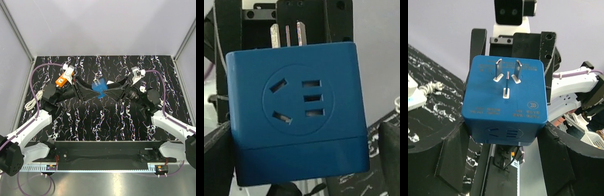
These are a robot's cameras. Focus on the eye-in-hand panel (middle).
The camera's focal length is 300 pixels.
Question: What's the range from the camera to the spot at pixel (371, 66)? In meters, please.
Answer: approx. 0.776 meters

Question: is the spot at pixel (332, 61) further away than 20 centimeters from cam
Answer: nope

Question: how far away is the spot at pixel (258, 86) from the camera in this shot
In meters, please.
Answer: approx. 0.128 meters

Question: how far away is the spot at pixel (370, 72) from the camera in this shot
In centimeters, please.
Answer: approx. 78.2 centimeters

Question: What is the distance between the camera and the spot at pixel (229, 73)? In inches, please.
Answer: approx. 5.1 inches

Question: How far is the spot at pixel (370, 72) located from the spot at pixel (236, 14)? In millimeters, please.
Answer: approx. 602 millimeters

